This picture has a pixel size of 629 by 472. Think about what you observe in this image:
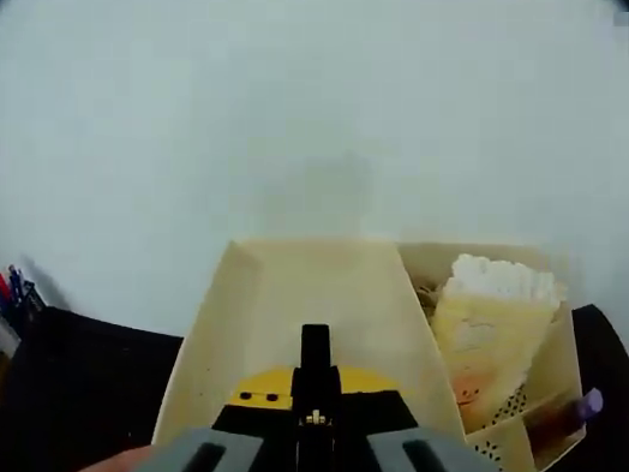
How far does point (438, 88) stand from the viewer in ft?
0.420

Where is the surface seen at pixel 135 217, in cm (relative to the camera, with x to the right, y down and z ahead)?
(-15.3, -1.8, 17.8)

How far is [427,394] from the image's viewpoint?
9.4cm

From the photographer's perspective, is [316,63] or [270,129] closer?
[316,63]

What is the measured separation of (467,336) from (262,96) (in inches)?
7.83

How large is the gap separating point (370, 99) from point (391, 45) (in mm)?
40

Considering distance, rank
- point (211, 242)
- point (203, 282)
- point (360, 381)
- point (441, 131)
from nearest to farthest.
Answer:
point (360, 381)
point (441, 131)
point (211, 242)
point (203, 282)

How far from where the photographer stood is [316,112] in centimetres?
14.1

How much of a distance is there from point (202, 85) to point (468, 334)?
232mm

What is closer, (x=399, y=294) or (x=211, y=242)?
(x=399, y=294)

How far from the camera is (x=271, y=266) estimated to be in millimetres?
173

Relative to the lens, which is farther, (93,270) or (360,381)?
(93,270)

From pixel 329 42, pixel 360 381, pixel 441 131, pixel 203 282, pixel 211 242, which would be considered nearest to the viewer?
pixel 360 381

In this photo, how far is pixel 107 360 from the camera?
0.215 m

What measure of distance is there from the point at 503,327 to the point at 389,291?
9.0 centimetres

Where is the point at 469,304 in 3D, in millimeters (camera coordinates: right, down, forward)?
(95, 40, 130)

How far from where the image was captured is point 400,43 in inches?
4.49

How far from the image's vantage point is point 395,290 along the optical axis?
0.153m

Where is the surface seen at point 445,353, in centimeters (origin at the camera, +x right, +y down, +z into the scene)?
(9.0, 7.8, 14.2)

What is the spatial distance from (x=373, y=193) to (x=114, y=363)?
1.152 ft

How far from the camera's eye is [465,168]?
157mm

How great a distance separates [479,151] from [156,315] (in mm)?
358

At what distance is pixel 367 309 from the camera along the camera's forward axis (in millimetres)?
143
